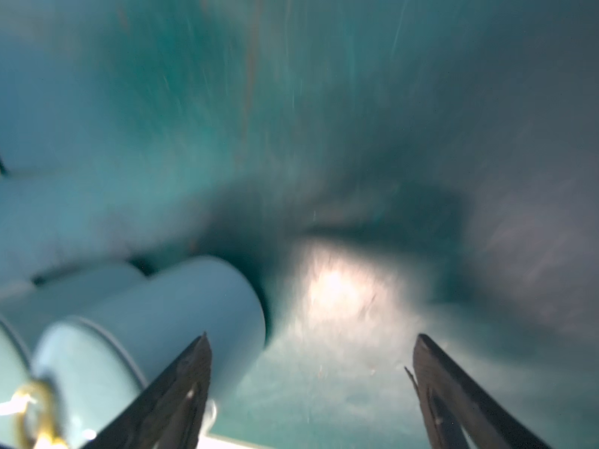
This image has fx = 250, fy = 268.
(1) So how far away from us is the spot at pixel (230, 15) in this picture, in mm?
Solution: 138 millimetres
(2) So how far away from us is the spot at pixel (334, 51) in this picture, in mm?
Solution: 121 millimetres
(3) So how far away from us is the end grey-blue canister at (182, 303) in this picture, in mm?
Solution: 130 millimetres
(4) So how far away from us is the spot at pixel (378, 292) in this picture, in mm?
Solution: 136 millimetres
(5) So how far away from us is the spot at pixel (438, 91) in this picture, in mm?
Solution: 108 millimetres
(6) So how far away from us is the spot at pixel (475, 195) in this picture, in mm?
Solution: 110 millimetres
